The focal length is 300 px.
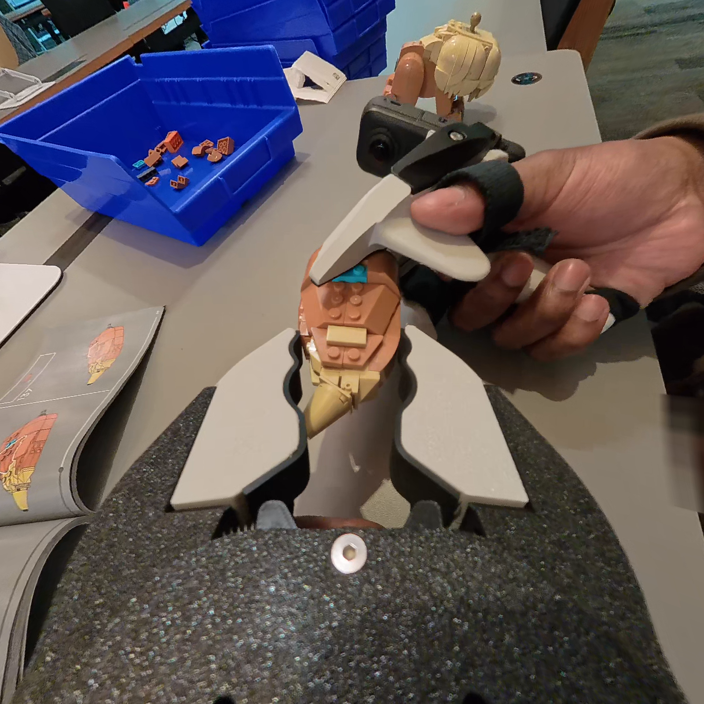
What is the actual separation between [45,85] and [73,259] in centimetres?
166.6

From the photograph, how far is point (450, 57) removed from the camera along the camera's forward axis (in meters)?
0.298

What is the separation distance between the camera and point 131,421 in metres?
0.227

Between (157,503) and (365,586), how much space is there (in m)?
0.045

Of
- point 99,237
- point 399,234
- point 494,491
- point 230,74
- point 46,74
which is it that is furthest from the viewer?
point 46,74

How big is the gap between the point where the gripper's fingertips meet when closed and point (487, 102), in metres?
0.413

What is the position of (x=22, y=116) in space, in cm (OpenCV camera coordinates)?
(-39.6, -28.3, 35.5)

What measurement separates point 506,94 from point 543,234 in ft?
1.269

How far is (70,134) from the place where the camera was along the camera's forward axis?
39.4cm

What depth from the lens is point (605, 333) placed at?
0.632ft

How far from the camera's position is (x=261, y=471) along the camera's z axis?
67mm

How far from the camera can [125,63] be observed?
0.414 metres

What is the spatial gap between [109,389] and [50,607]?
0.132 m

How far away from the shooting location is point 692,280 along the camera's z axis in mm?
150

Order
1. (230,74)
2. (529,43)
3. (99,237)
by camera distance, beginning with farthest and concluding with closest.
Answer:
(529,43) > (99,237) > (230,74)

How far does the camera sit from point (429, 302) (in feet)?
0.570

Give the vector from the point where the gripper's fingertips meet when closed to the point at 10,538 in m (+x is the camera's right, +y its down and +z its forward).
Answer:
(-0.202, 0.120, 0.032)

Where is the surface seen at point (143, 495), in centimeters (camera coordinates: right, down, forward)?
(-4.4, 3.0, 6.2)

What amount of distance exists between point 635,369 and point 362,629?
219 mm

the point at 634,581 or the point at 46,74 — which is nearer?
the point at 634,581

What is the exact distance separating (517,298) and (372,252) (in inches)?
3.27

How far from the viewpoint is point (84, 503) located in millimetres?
200

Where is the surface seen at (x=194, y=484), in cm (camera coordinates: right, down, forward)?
(-3.4, 2.9, 6.4)

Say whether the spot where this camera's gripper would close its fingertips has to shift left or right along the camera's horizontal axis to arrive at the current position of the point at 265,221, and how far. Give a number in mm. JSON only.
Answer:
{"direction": "left", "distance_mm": 96}

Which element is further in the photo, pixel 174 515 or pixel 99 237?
pixel 99 237

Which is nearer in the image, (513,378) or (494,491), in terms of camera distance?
(494,491)

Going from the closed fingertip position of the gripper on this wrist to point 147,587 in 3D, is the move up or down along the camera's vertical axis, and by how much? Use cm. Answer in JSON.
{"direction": "down", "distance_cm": 4.6}
